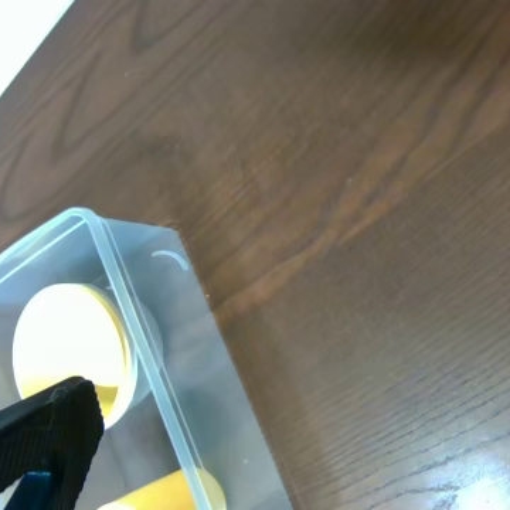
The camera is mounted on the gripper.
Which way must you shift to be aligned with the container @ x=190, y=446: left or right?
Left.
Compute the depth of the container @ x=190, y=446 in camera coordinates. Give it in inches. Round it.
11 in.
